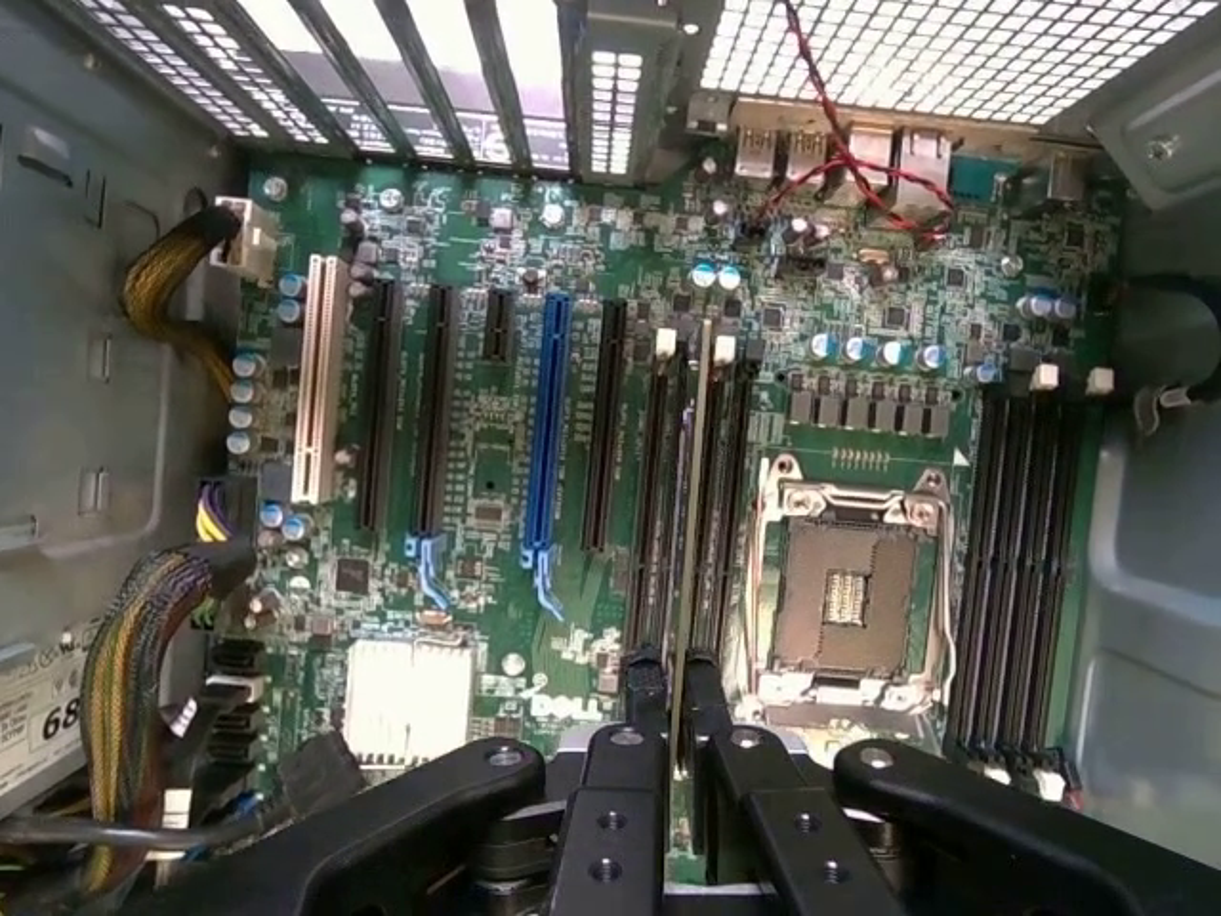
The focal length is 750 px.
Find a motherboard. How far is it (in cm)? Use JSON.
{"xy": [548, 418], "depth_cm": 26.7}
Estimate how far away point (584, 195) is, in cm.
27.4
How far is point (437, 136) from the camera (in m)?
0.245
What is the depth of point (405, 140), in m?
0.251
